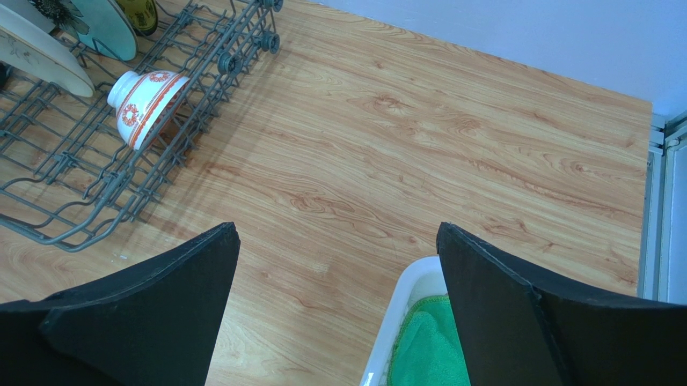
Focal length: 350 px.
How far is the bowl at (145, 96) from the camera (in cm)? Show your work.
True size ≈ 8.8 cm
Opposite edges: (121, 136), (158, 70)
Apparent size = √((158 − 121)² + (136 − 70)²) = 76 px
Depth = focal length × true size ÷ apparent size = 350 × 8.8 ÷ 76 = 40.5 cm
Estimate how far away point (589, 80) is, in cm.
51.4
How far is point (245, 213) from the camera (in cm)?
44.2
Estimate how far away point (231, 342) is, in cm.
38.2
